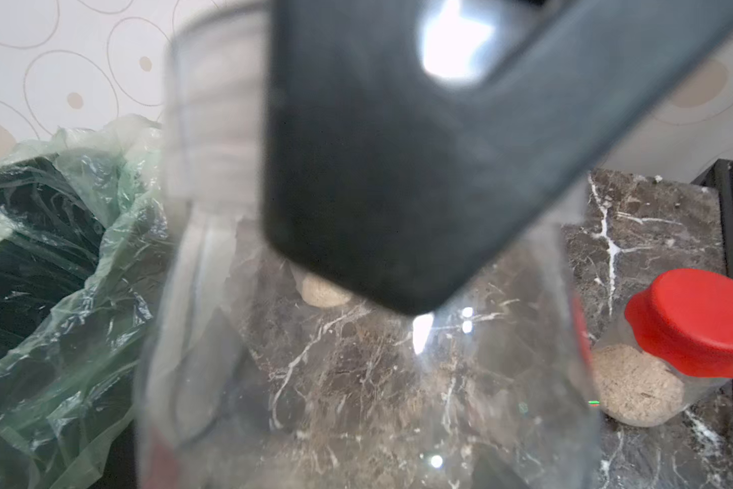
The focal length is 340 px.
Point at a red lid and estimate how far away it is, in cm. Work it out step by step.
Location: (698, 319)
Opposite edges: (674, 366), (726, 277)
Apparent span = √((726 - 674)² + (366 - 277)²) = 103 px
True span ≈ 7.2 cm
Depth = focal length · true span / apparent span = 340 · 7.2 / 103 = 23.8 cm
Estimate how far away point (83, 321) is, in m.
0.14
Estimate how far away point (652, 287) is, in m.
0.24
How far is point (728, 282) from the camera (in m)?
0.24
